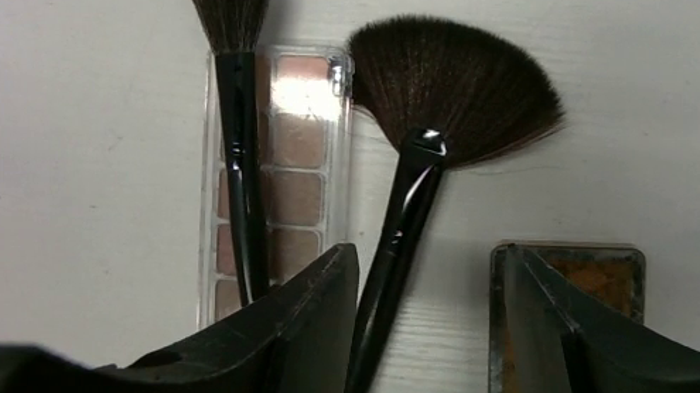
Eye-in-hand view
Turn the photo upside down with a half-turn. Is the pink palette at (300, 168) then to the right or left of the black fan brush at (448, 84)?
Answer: Right
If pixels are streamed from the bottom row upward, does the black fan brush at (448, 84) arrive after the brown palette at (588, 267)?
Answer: Yes
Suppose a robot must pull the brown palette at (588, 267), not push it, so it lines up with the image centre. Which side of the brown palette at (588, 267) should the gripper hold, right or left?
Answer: Left
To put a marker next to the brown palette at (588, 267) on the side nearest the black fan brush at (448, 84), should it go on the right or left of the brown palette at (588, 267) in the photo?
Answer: Left
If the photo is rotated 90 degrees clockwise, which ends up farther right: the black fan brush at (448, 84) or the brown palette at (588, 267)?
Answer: The black fan brush
